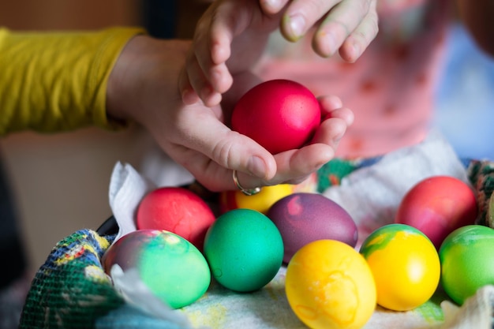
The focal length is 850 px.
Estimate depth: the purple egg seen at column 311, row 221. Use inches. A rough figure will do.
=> 21 in
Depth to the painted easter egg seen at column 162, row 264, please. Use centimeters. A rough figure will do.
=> 47 cm
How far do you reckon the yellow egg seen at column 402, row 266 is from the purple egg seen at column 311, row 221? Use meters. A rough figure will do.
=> 0.07 m
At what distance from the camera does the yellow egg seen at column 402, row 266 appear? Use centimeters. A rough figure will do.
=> 48 cm
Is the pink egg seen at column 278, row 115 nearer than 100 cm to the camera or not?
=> yes
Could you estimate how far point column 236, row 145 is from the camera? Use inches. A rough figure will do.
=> 20 in
